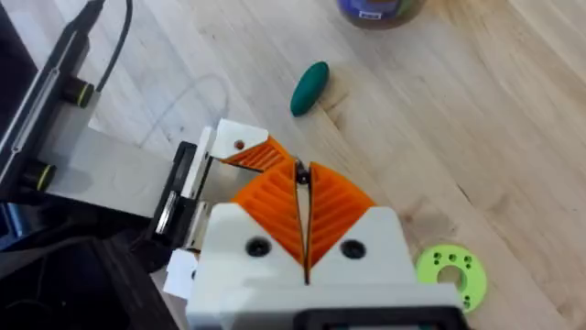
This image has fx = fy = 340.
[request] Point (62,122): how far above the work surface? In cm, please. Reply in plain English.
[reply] Its height is 29.1 cm.
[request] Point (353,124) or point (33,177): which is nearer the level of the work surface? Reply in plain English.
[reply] It's point (353,124).
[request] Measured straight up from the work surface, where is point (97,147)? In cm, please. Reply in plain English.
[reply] Its height is 26.3 cm.
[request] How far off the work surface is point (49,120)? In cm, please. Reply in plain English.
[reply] It's 30.1 cm up.
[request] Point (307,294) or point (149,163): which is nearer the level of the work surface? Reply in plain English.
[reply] Point (149,163) is lower.
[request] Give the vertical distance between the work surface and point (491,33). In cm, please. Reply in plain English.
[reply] Its height is 0.0 cm.
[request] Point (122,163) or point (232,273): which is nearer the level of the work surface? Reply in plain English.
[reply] It's point (122,163).
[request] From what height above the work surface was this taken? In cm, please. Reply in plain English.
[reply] It's 50.3 cm up.
